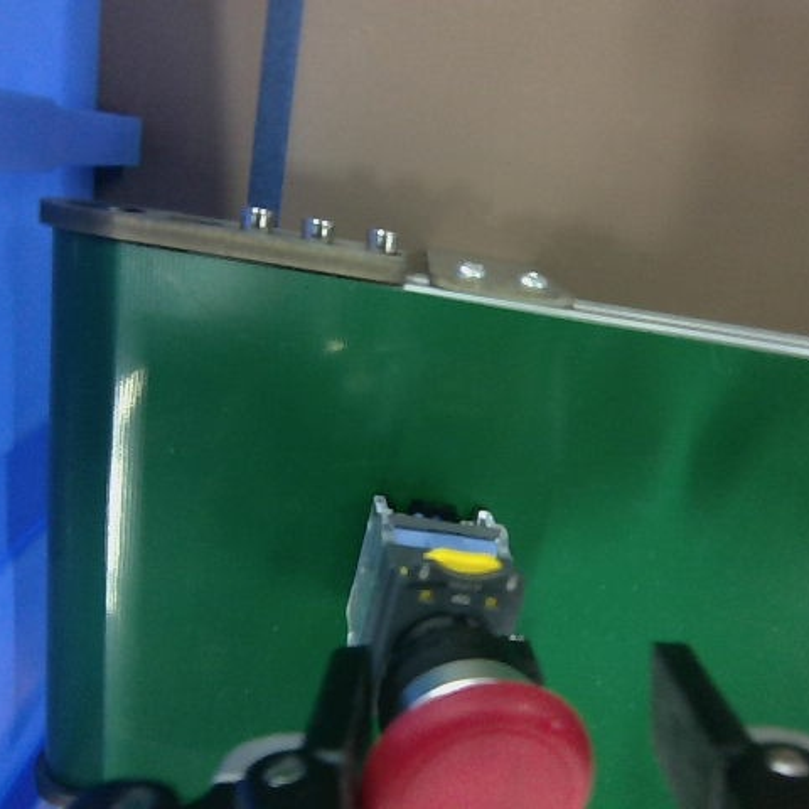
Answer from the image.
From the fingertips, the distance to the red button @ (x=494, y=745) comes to 1.9 cm.
